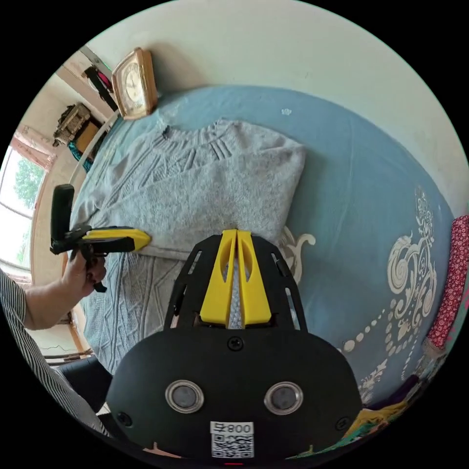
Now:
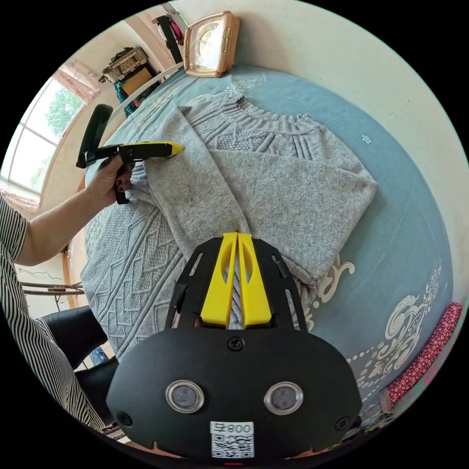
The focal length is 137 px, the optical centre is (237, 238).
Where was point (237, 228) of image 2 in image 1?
[185, 245]
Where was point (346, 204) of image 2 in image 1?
[274, 181]
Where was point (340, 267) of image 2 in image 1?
[297, 243]
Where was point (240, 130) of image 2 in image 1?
[168, 158]
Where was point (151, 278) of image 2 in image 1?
[135, 315]
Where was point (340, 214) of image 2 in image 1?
[270, 192]
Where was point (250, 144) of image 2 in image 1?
[178, 167]
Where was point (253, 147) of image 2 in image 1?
[180, 169]
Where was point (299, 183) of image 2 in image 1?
[224, 184]
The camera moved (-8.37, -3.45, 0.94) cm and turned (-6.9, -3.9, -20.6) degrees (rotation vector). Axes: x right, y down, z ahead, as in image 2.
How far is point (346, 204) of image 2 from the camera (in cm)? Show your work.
Match in image 1: (274, 181)
Lens distortion: too large to triangulate
Estimated depth ≈ 20.5 cm
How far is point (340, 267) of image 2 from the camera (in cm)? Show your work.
Match in image 1: (297, 243)
Lens distortion: too large to triangulate
Estimated depth ≈ 22.0 cm
